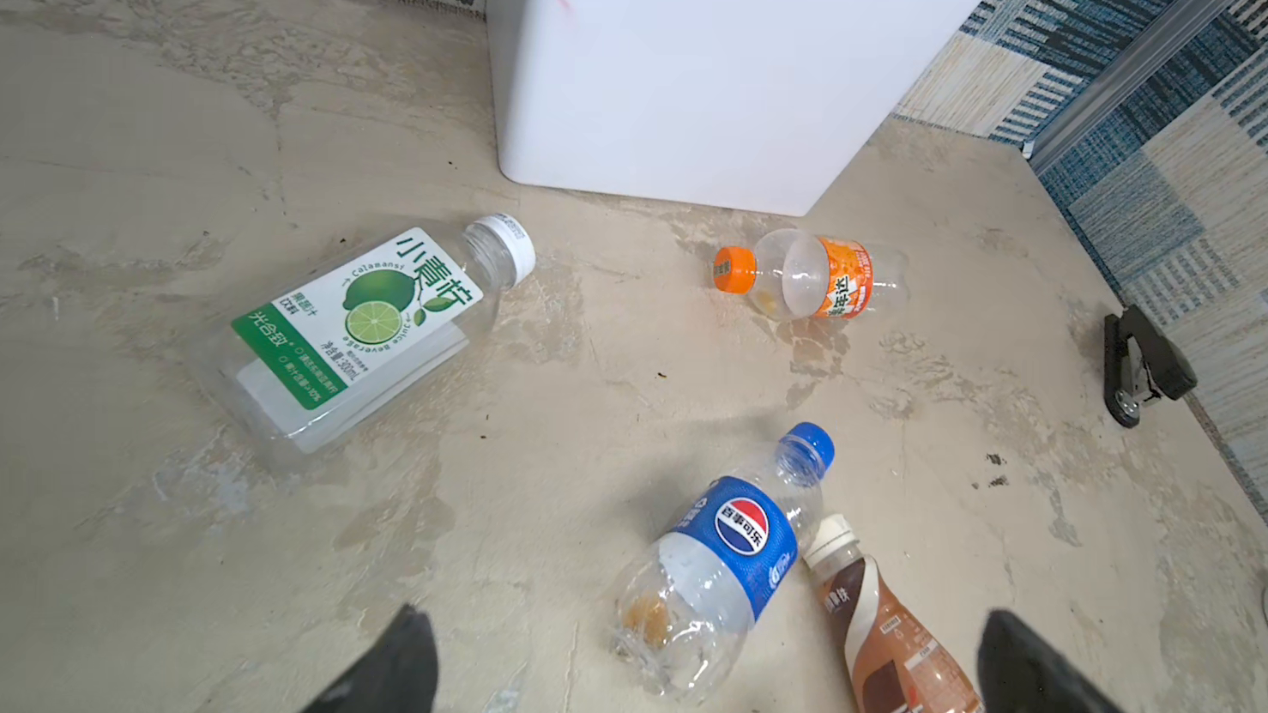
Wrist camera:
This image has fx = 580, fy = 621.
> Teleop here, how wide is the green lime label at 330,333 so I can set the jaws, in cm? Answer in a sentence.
From the image, the width of the green lime label at 330,333 is estimated at 5.7 cm.
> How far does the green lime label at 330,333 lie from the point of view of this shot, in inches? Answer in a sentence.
The z-distance from the camera to the green lime label at 330,333 is 10.2 in.
